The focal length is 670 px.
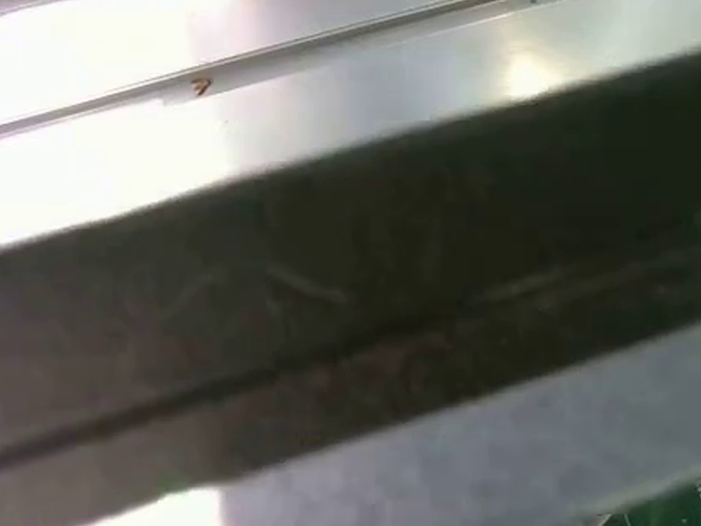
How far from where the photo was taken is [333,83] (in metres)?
0.20

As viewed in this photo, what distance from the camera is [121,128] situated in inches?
7.92

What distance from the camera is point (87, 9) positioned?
0.674 ft

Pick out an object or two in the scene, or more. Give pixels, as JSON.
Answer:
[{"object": "case wall", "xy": [403, 282]}]

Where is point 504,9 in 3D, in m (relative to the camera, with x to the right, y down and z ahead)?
(0.048, -0.079, 0.204)

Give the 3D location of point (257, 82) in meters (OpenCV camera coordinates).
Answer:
(-0.028, -0.055, 0.203)

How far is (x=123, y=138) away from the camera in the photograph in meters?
0.20

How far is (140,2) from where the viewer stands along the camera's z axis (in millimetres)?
206

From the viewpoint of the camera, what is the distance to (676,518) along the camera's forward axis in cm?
17.7

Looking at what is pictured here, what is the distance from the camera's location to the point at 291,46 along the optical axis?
0.20m

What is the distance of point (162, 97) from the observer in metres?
0.20
